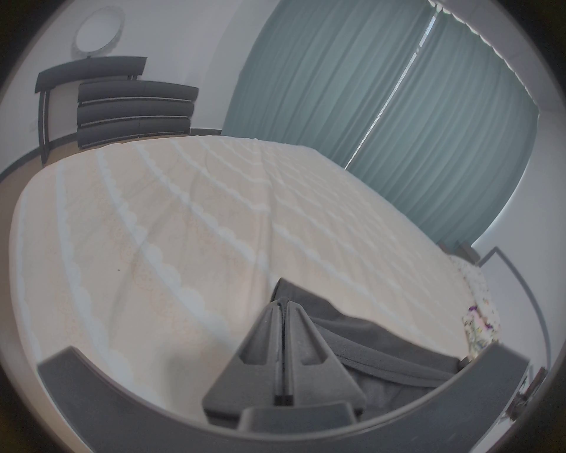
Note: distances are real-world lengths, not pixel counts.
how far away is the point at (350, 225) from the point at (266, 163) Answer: around 27.3 cm
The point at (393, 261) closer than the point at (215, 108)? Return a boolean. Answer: true
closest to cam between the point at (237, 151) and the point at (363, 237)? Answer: the point at (363, 237)
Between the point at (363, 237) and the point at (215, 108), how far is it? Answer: around 221.3 cm
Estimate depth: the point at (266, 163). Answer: around 40.4 cm
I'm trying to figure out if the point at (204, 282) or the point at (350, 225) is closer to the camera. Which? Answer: the point at (204, 282)
